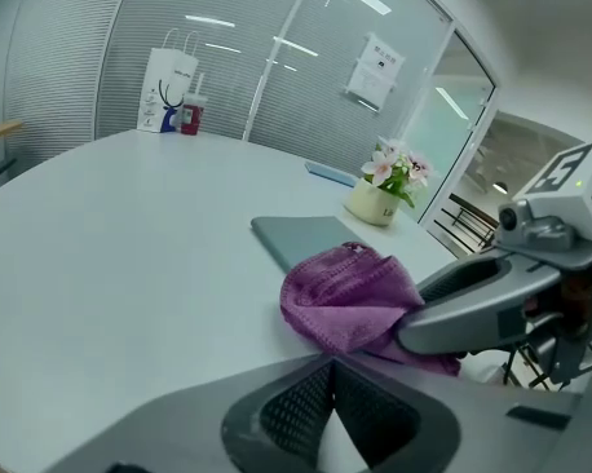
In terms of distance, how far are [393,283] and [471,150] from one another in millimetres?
2459

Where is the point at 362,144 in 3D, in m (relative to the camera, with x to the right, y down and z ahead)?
(0.504, -0.746, 1.422)

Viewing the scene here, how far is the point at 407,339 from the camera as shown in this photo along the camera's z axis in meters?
0.097

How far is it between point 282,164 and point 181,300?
57.3 cm

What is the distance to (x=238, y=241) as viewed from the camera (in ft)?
0.706

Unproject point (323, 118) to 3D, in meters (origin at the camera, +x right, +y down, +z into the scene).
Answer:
(0.172, -0.844, 1.279)

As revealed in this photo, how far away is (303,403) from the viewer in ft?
0.225

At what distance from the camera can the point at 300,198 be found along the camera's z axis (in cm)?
40.1

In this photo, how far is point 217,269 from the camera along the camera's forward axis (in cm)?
17.0

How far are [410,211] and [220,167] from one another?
213.4cm

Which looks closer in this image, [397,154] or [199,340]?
[199,340]

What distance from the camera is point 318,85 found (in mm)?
1152

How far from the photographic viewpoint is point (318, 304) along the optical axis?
11.8 cm

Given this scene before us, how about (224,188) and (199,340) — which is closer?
(199,340)

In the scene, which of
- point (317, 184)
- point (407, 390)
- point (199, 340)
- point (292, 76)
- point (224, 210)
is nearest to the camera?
point (407, 390)

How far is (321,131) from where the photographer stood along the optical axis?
1328 mm

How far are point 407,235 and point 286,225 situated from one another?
1.139 feet

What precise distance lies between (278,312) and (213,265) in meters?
0.073

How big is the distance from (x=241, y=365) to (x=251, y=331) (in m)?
0.026

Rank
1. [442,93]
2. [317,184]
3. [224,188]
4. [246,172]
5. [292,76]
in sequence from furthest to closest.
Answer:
1. [442,93]
2. [292,76]
3. [317,184]
4. [246,172]
5. [224,188]

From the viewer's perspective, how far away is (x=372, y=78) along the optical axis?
1.142 metres

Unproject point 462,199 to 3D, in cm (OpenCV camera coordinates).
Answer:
(181.1, -45.8, 168.5)

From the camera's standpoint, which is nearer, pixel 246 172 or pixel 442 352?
pixel 442 352
